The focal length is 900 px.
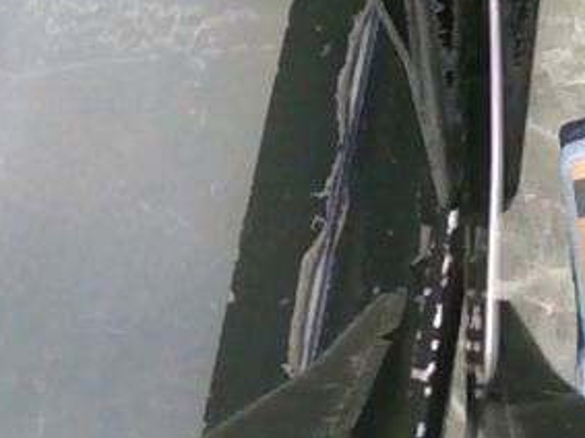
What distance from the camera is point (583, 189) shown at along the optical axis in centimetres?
28.6

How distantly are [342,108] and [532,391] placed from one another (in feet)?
1.04

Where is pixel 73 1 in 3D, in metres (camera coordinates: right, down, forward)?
(-0.137, -0.141, 0.616)

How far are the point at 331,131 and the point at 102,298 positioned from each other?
0.522ft

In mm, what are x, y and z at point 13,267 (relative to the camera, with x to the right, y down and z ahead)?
(-155, 28, 556)

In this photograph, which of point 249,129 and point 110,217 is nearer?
point 249,129

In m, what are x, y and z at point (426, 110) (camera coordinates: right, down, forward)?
(0.022, -0.017, 0.142)

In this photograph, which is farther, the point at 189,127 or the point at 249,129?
the point at 189,127

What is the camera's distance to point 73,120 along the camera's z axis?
1.856ft

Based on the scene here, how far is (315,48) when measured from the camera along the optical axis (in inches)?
17.05

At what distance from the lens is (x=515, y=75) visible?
0.439 ft

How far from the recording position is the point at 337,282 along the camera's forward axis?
0.38m

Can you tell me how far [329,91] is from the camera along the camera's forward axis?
1.369 ft

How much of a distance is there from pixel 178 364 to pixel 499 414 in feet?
1.14

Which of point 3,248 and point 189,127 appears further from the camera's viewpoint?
point 3,248

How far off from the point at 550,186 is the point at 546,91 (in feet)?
0.13

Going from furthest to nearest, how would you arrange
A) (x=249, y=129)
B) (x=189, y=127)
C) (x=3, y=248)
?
(x=3, y=248) > (x=189, y=127) > (x=249, y=129)

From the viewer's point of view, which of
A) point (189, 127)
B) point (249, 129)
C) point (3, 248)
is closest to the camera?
point (249, 129)

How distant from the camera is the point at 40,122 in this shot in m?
0.59

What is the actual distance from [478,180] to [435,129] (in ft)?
0.04

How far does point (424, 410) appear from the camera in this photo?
13.04 inches

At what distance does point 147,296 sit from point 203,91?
110mm

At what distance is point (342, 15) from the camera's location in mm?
428
